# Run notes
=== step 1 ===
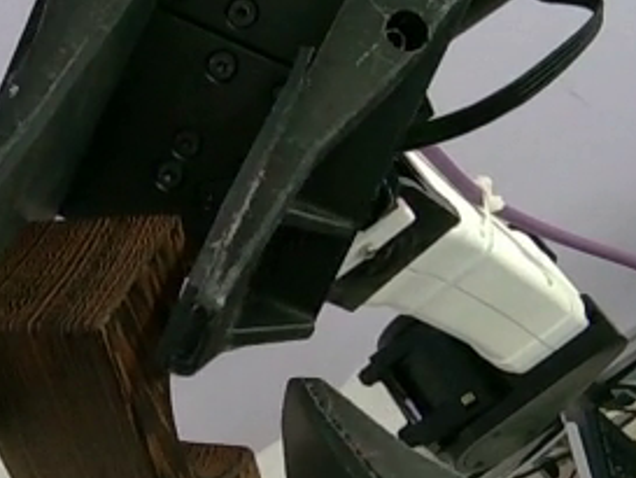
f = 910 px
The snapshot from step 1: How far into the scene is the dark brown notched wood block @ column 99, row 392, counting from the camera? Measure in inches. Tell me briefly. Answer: I'd say 5 inches.
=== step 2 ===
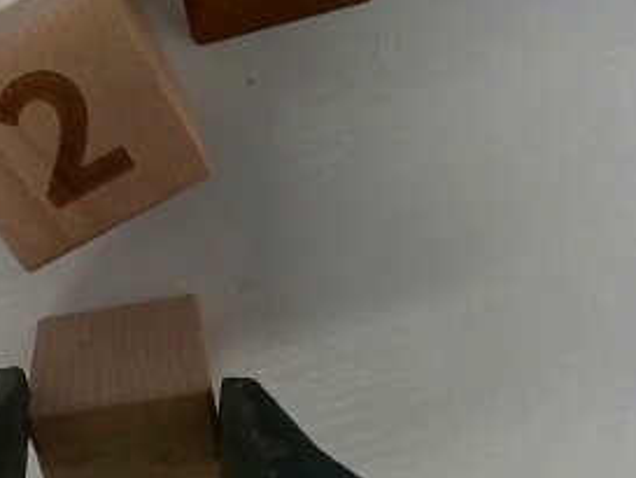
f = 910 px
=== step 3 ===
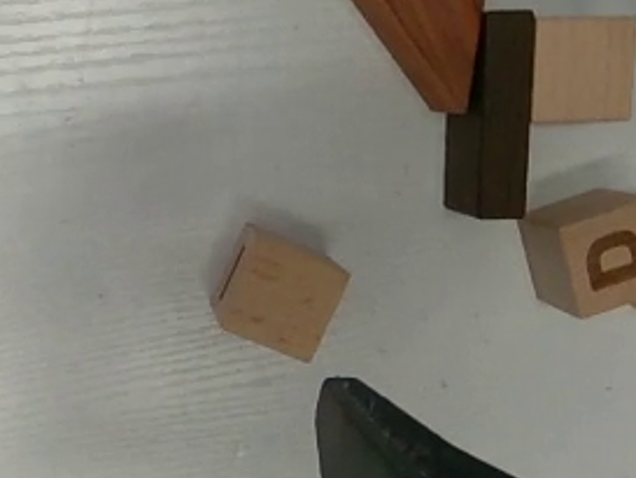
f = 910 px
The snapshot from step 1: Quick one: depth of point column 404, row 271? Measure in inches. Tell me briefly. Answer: Point column 404, row 271 sits about 15 inches away.
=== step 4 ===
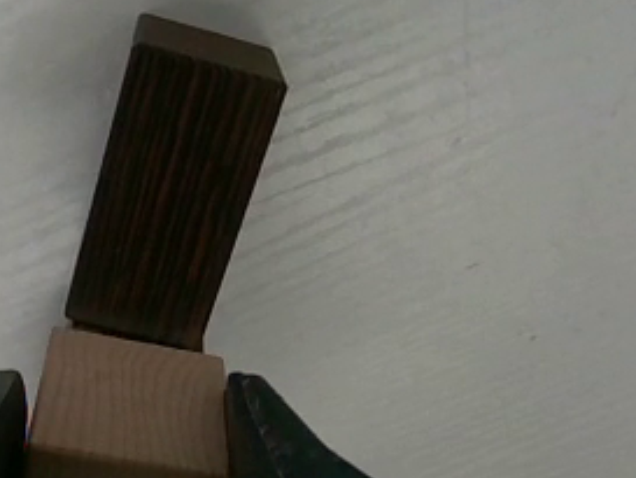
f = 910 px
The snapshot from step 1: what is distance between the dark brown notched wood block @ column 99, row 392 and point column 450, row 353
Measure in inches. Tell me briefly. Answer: It comes to 17 inches.
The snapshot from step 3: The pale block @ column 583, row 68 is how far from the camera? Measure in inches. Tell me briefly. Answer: The depth is 11 inches.
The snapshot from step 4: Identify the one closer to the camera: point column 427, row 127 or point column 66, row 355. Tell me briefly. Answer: It's point column 66, row 355.
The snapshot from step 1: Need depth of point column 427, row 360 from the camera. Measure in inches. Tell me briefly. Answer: Depth: 21 inches.
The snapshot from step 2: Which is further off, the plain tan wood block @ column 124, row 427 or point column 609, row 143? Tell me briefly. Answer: Looks like point column 609, row 143.
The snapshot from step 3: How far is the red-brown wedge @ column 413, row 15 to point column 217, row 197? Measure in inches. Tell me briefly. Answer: approx 3 inches
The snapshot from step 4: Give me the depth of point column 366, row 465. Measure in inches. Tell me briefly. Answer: Point column 366, row 465 sits about 10 inches away.
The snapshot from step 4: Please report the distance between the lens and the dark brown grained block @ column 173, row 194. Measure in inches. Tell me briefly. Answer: 7 inches.
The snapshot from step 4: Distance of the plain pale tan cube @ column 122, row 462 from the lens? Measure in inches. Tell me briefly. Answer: 5 inches, roughly.
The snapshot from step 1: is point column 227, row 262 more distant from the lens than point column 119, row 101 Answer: No.
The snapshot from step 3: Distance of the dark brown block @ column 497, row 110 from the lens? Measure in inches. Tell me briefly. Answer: It's about 11 inches away.
